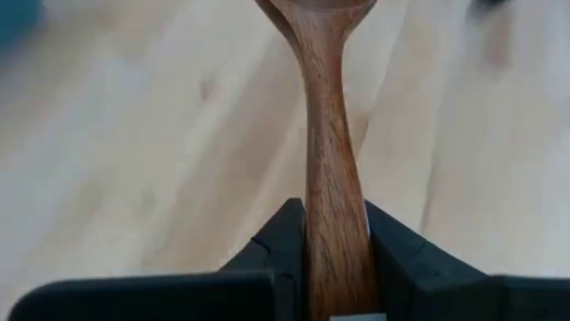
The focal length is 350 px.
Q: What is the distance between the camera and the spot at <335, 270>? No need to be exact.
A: 8 centimeters.
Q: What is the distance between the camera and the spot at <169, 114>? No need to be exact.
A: 20 centimeters.
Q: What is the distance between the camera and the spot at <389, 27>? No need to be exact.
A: 25 centimeters.
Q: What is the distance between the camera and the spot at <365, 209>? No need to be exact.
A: 9 centimeters.
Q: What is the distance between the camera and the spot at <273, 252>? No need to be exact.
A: 7 centimeters.
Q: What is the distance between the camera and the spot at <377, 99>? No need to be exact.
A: 22 centimeters.
